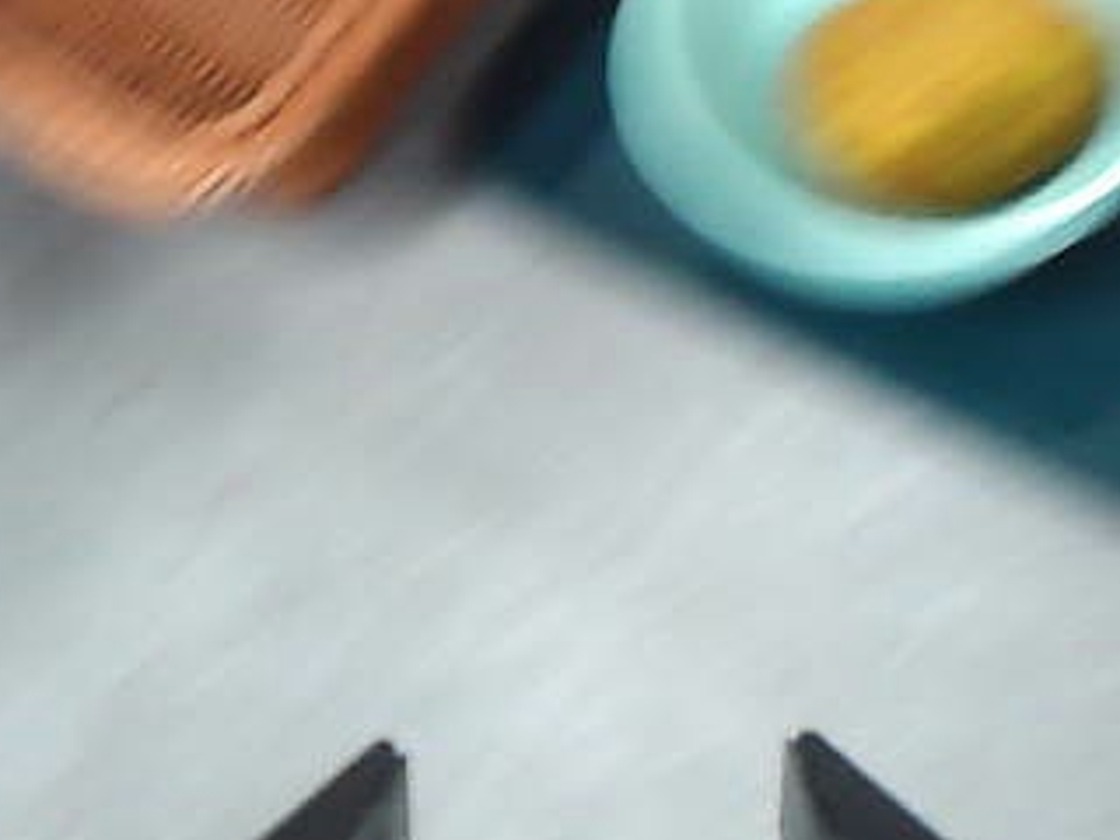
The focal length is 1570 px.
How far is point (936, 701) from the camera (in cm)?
33.5
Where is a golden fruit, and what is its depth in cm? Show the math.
Position in the image: (946, 78)
Opposite edges: (806, 163), (1088, 9)
Size in the image = sqrt((1088 - 806)^2 + (163 - 9)^2) = 321 px
Actual size ≈ 7.0 cm
Distance from the camera = focal length * actual size / size in the image = 1570 * 7.0 / 321 = 34.2 cm
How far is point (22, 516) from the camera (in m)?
0.406
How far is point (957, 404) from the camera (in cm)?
35.8
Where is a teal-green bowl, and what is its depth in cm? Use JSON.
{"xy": [701, 103], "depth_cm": 36.4}
